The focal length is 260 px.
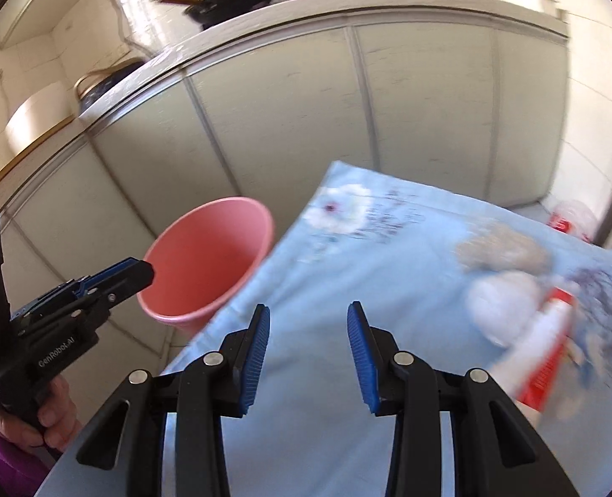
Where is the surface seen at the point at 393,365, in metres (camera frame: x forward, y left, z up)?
(0.073, -0.028, -0.037)

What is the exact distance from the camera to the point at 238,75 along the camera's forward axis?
1.576ft

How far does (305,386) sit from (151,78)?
2.248 feet

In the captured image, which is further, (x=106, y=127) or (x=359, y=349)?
(x=106, y=127)

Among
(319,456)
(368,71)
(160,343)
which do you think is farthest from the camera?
(160,343)

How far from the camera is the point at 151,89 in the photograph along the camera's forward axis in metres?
0.47

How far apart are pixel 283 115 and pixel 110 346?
759mm

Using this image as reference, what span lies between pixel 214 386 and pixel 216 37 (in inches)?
24.29

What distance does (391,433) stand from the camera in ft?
0.48

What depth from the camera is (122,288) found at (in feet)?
0.45

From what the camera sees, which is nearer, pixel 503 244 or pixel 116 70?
pixel 503 244

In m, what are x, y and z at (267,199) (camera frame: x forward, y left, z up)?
(0.739, 0.112, 0.142)

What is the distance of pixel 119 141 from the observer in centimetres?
55.5

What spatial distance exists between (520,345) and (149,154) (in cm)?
82.9

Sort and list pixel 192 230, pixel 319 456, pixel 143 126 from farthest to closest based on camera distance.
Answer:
pixel 143 126
pixel 192 230
pixel 319 456

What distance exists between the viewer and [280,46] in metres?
0.44

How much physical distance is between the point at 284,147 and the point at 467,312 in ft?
1.87

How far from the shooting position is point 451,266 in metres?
0.22

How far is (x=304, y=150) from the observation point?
631 millimetres

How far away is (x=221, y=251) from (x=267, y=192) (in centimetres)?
31.4

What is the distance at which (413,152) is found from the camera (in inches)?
24.81

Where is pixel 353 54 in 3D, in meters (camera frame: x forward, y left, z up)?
(0.451, -0.106, 0.430)
